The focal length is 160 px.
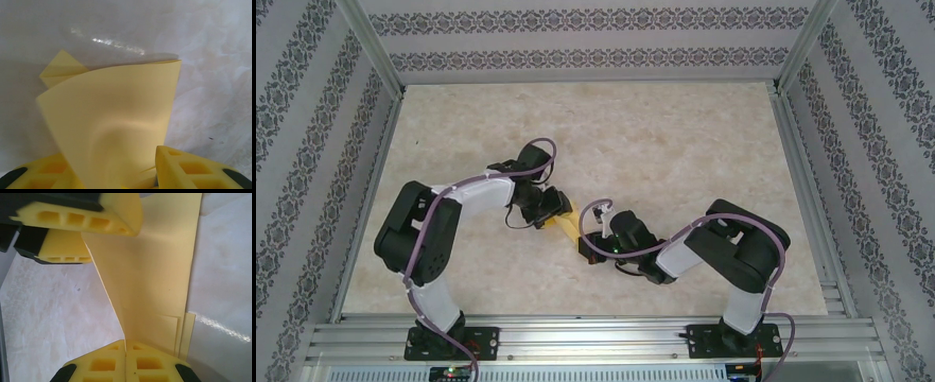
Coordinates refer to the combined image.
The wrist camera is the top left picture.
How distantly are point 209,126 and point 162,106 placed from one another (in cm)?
9.0

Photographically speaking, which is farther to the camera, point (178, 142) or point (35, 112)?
point (178, 142)

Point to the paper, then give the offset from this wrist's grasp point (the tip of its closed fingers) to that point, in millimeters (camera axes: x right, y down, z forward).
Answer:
(118,110), offset (-4, -26, -4)

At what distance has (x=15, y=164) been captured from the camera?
0.268 feet

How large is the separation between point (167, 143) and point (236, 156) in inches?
8.17

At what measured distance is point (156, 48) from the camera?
88mm

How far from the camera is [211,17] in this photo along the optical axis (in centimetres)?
9.6

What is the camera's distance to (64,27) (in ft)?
0.208

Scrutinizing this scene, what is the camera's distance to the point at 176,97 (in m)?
0.117

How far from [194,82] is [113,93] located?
0.228ft

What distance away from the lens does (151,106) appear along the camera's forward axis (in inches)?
4.03

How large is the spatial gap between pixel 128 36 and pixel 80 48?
2.5cm

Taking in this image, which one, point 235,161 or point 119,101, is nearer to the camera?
point 119,101

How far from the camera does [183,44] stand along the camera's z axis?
3.79 inches

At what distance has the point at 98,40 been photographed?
0.072 m

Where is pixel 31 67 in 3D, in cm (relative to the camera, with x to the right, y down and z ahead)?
(-3.8, -1.2, 6.4)

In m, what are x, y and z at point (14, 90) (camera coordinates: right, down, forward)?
(-0.047, -0.003, 0.065)

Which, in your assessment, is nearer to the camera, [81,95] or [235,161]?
[81,95]
